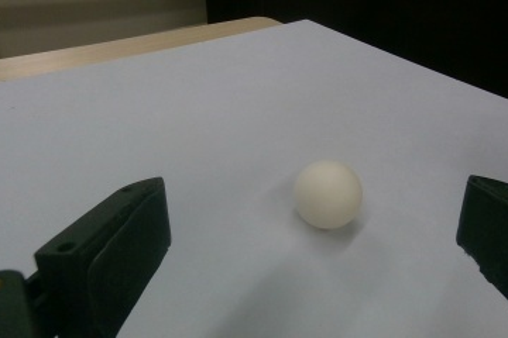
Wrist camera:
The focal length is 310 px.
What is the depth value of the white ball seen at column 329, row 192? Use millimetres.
The camera is 163 mm from the white ball seen at column 329, row 192.
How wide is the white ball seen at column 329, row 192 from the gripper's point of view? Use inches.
Around 1.5 in, I'd say.
